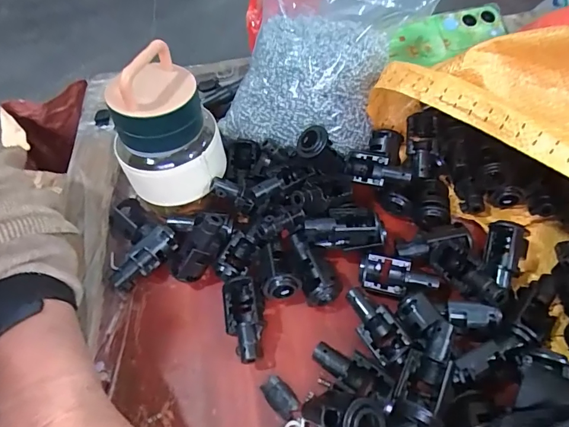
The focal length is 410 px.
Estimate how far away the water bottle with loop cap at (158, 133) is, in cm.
30.4
